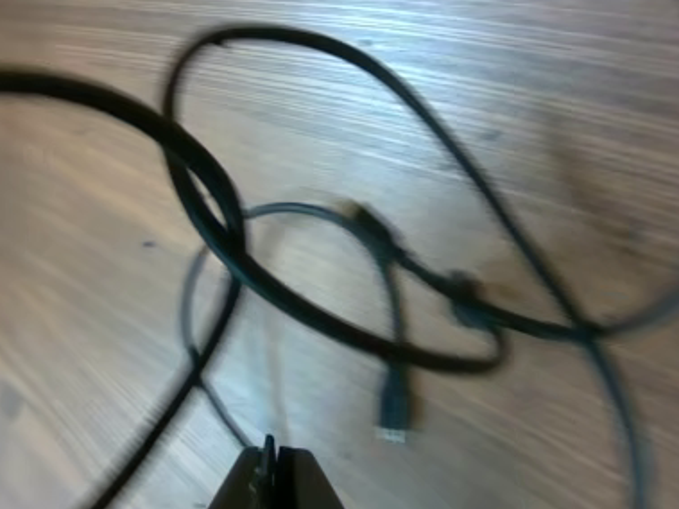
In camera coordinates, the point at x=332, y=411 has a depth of 0.329m.
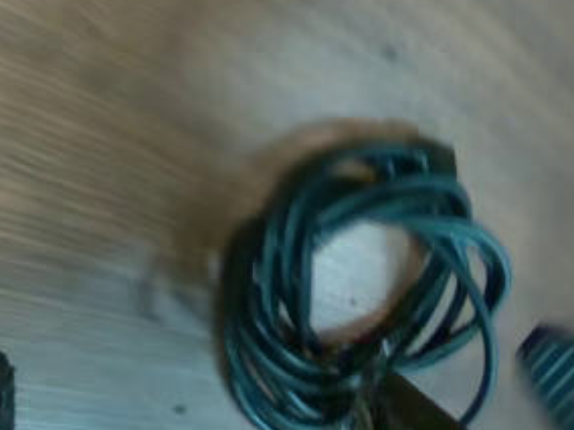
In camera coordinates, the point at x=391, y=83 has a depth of 0.267m.
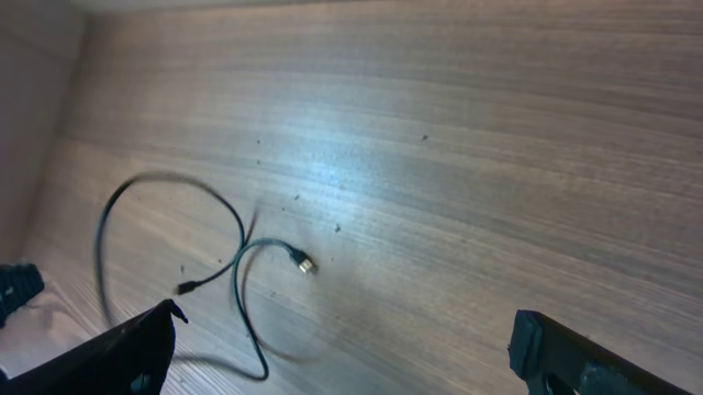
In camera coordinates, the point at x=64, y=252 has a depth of 0.694m.
